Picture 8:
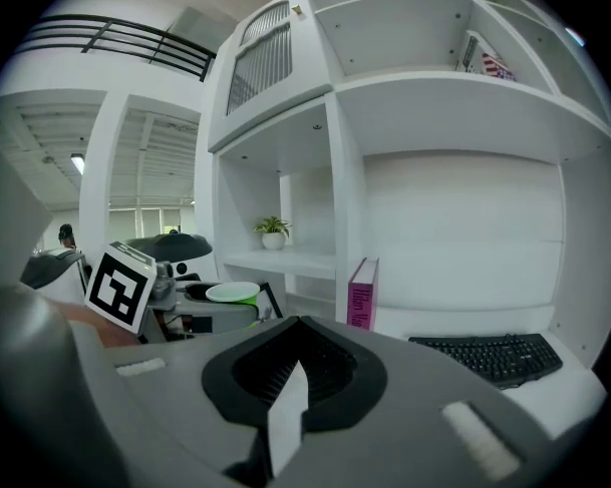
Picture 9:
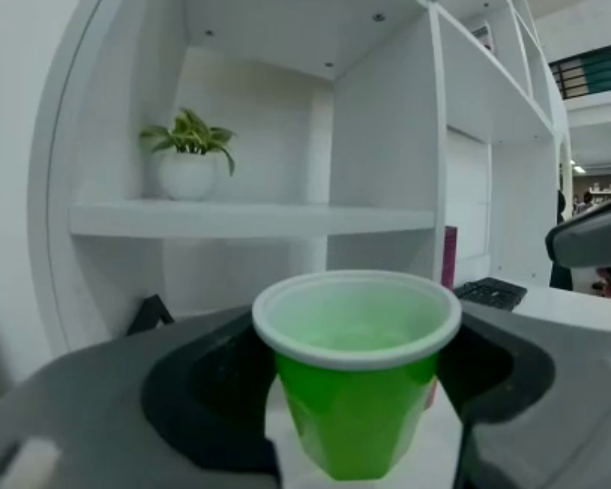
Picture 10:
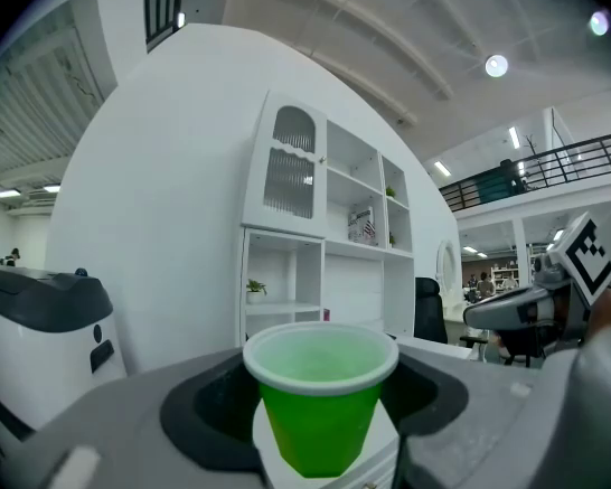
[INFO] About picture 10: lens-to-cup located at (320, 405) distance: 6 centimetres
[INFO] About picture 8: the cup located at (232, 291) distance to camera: 22 centimetres
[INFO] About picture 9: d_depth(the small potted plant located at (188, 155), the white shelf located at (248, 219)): 6 centimetres
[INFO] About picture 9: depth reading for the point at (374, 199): 26 centimetres
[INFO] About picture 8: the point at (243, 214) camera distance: 35 centimetres
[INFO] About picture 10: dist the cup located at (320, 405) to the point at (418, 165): 241 centimetres
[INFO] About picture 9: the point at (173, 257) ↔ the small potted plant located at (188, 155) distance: 27 centimetres
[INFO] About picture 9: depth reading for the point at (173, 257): 40 centimetres
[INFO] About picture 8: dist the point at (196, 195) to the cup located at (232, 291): 131 centimetres
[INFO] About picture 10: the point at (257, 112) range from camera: 94 centimetres
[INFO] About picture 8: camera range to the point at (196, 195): 111 centimetres
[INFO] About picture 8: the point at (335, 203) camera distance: 17 centimetres
